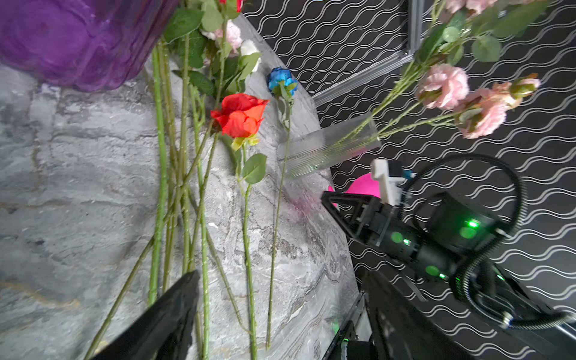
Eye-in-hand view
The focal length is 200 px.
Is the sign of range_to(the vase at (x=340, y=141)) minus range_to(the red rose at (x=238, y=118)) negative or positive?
positive
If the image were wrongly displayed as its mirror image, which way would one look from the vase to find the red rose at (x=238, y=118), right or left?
right
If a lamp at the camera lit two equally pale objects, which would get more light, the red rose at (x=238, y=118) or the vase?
the red rose
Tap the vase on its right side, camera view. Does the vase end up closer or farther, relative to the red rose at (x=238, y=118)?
closer
